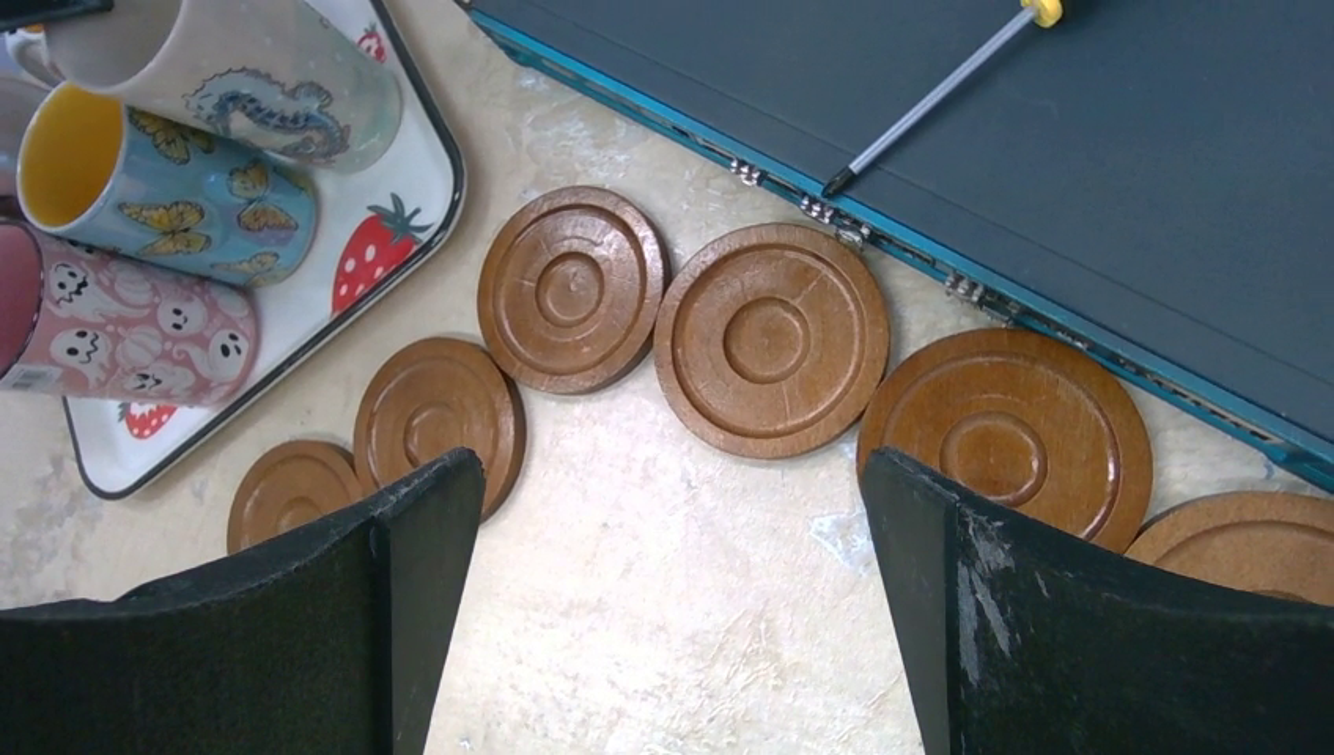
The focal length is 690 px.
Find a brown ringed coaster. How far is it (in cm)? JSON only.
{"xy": [771, 337], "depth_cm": 31.7}
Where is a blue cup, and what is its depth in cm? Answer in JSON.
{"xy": [140, 187], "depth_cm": 33.4}
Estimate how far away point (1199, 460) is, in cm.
25.8
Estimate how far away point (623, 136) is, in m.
0.364
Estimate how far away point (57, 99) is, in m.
0.355
